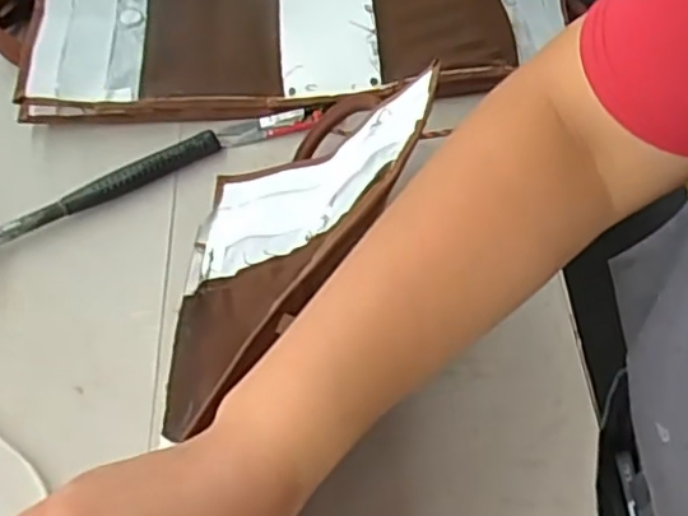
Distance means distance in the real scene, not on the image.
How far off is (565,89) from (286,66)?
41.0 centimetres

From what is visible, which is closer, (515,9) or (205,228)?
(205,228)

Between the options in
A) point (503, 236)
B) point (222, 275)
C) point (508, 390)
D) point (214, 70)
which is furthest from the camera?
point (214, 70)

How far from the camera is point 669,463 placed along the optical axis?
0.854ft

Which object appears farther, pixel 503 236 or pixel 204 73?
pixel 204 73

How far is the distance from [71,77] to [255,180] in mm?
189

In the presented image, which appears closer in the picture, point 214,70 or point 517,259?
point 517,259

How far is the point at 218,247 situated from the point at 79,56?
0.232m

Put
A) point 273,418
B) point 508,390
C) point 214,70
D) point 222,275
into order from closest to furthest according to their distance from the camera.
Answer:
1. point 273,418
2. point 508,390
3. point 222,275
4. point 214,70

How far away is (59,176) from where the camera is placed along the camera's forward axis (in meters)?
0.665

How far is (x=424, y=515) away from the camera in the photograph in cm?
49.1

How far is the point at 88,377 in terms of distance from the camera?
1.828 feet

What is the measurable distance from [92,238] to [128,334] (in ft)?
0.278

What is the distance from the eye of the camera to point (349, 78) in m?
0.667

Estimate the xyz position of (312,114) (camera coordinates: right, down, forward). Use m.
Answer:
(-0.027, -0.126, 0.651)

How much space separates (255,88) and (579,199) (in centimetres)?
39.9

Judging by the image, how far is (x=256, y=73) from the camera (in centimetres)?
65.8

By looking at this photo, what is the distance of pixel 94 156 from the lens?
2.188 feet

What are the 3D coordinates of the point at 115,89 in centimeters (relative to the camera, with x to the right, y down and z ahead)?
(-19.7, -14.6, 65.4)

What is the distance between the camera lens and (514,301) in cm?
32.5

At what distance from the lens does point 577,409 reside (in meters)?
0.517

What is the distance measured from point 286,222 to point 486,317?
0.273 meters

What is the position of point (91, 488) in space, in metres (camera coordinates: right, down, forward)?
(-0.088, 0.080, 0.275)
